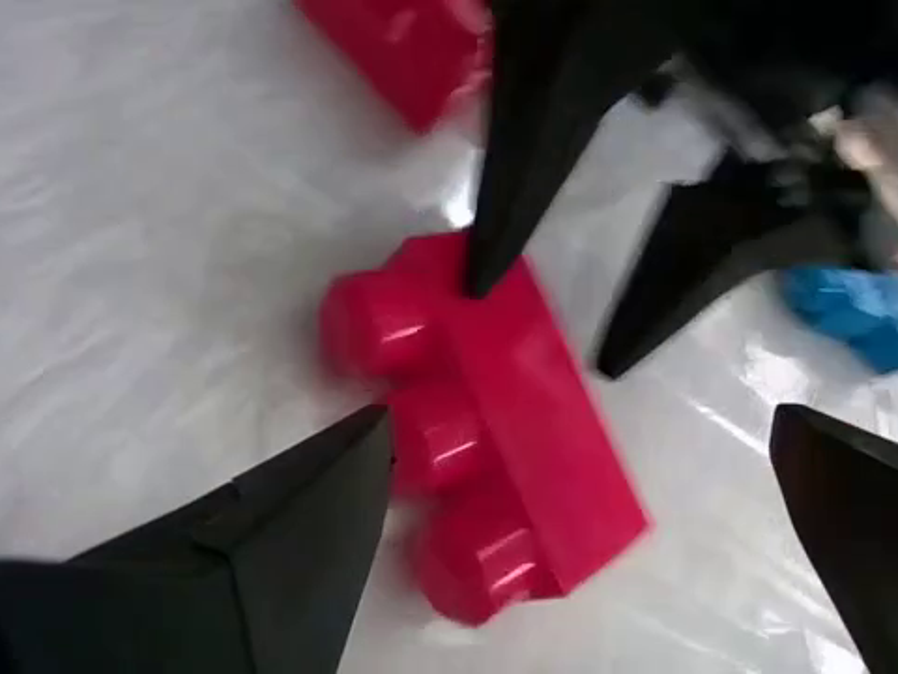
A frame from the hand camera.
Could you work out the full three-part move from my fingertips to the red block at [504, 450]?
[A] 1.5 cm left, then 2.0 cm up, then 3.1 cm forward
[B] 1.5 cm left, then 2.0 cm down, then 3.1 cm forward
[B] 1.5 cm left, then 2.0 cm down, then 3.1 cm forward
